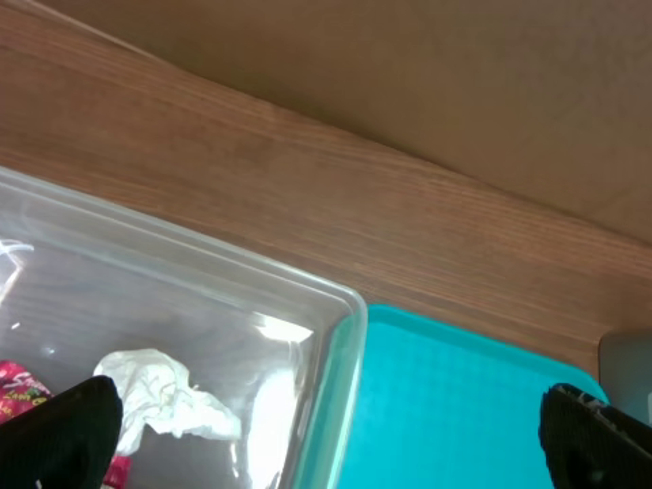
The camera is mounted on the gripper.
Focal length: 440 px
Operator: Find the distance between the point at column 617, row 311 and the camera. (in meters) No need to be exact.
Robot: 0.52 m.
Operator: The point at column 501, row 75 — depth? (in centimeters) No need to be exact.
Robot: 39 cm.
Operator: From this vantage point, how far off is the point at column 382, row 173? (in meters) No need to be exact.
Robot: 0.50 m.
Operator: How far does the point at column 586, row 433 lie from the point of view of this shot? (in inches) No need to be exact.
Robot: 3 in.
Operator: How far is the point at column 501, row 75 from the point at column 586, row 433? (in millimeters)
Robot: 382 mm.
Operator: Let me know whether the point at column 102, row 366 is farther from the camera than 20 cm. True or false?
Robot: True.
